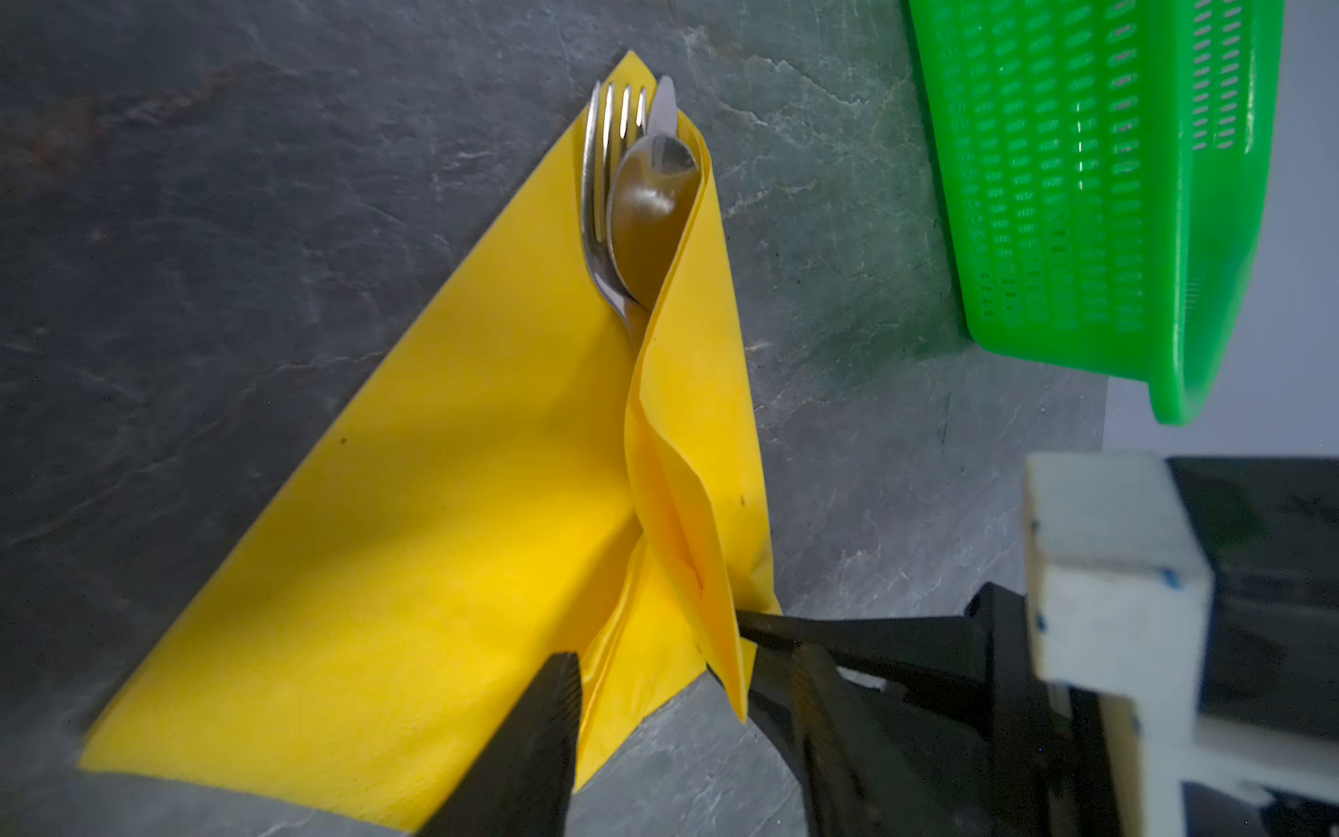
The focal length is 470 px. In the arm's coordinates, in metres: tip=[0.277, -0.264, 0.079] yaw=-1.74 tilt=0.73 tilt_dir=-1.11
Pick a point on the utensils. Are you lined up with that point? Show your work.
Utensils: at (630, 196)
Where the gripper would land if lowered straight down: (551, 578)
Error right in the image ≈ 0.020 m
Error up in the image ≈ 0.107 m
Image right, in the arm's axes = (cos(yaw), sin(yaw)) = (cos(-1.74), sin(-1.74)) = (-0.168, -0.986)
Image up, in the arm's axes = (-sin(yaw), cos(yaw)) = (0.986, -0.168)
Move = error right * image right + error up * image up = 0.020 * (-0.168, -0.986) + 0.107 * (0.986, -0.168) = (0.102, -0.038) m
Target = tip + move = (0.277, -0.264) + (0.102, -0.038) = (0.379, -0.302) m
Length of the move = sqrt(0.102^2 + (-0.038)^2) = 0.109 m
Lined up (within 0.02 m)? 0.109 >= 0.02, so no
